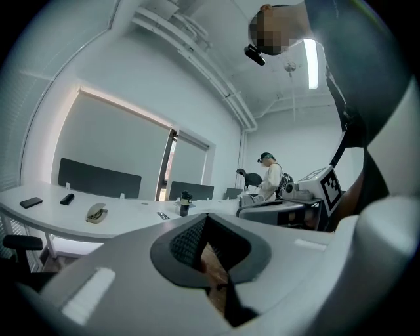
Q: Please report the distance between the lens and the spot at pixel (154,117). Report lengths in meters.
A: Roughly 1.152 m
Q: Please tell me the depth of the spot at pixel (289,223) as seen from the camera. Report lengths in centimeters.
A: Roughly 10.7 cm
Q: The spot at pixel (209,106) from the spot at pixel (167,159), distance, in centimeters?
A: Roughly 129.5 cm
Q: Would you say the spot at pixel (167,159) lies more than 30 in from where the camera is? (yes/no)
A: Yes
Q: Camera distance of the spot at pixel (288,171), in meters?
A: Roughly 2.142 m
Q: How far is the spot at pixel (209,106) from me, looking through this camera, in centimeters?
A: Roughly 177.4 cm
